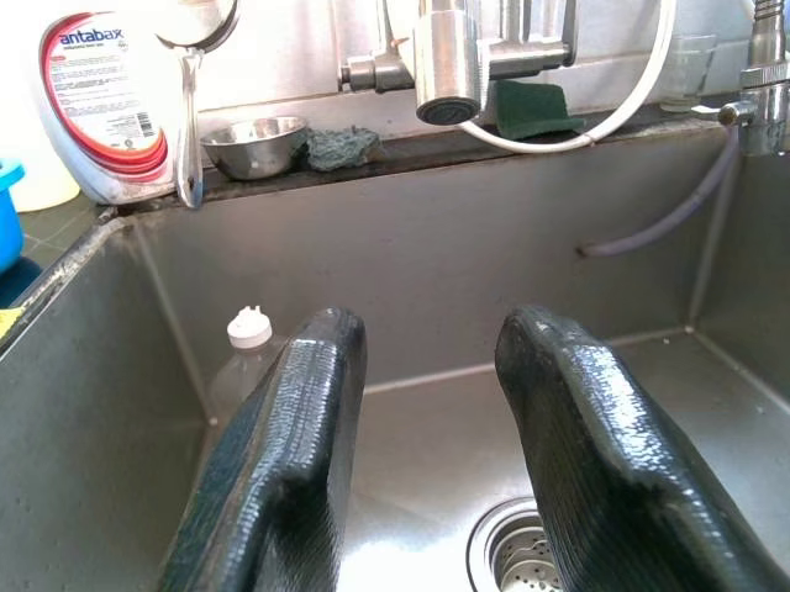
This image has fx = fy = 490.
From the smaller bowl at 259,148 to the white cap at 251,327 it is 5 inches.
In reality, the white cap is 1 inch wide.
